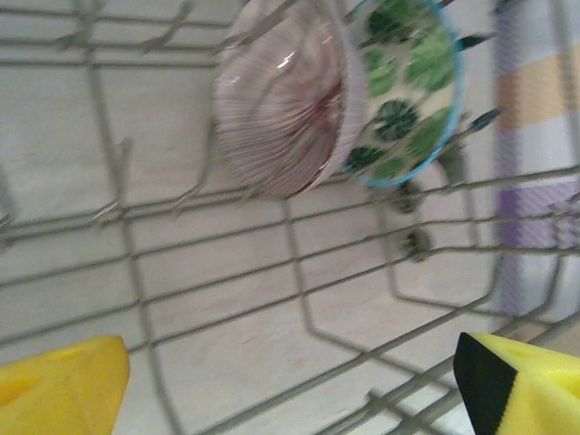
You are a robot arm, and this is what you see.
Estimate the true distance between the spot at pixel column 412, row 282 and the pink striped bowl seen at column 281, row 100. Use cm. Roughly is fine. 23 cm
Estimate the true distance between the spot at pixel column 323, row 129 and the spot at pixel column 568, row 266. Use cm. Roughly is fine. 40 cm
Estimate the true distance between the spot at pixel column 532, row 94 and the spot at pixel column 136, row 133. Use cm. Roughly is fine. 52 cm
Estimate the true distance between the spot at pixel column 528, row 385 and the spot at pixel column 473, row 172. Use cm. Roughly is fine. 41 cm
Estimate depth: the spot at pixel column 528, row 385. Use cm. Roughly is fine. 7 cm
